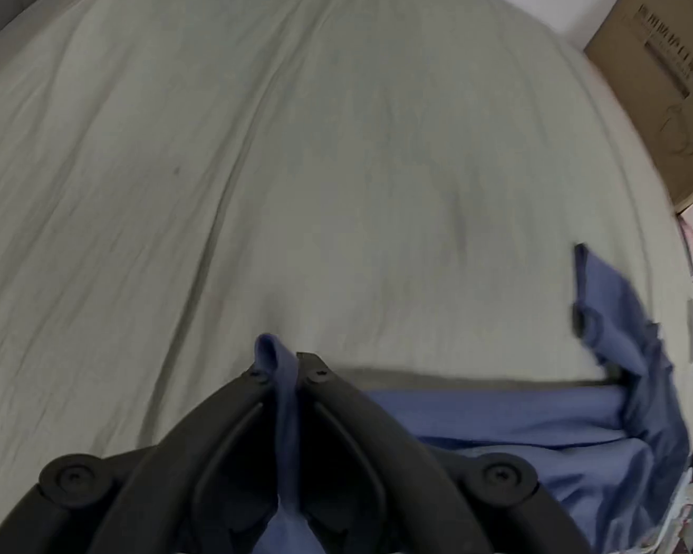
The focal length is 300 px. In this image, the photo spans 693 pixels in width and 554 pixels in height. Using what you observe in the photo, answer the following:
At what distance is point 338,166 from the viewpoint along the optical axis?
18.0 cm

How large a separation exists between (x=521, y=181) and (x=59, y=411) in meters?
0.359

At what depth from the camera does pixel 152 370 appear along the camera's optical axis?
0.121 m

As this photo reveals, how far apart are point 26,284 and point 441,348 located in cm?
24.6

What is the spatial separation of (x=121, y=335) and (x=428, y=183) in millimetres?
207

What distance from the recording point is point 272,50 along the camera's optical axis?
0.200m

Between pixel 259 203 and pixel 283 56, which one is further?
pixel 283 56

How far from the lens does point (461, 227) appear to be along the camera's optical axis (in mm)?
193

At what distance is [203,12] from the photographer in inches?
7.88

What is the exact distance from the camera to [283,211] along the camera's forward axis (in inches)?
6.36

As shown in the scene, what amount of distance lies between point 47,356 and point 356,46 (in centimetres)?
34.2

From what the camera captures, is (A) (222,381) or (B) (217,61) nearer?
(A) (222,381)

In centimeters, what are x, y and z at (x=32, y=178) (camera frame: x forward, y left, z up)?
(11.7, 21.2, 6.0)

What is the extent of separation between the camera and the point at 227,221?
0.151 m

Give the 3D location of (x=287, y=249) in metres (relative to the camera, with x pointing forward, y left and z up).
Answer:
(0.157, 0.031, 0.014)

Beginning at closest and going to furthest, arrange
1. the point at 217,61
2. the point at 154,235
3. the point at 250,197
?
the point at 154,235 < the point at 250,197 < the point at 217,61

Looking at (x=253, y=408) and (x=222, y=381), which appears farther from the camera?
(x=222, y=381)

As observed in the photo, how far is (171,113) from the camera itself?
0.159 meters

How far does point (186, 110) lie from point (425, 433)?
250 millimetres

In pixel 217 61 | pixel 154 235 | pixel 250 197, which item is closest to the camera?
pixel 154 235

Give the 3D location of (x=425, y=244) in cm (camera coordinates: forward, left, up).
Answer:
(18.1, -4.9, 1.9)

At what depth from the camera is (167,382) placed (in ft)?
0.401

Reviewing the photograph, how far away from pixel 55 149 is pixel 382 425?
25.2 centimetres
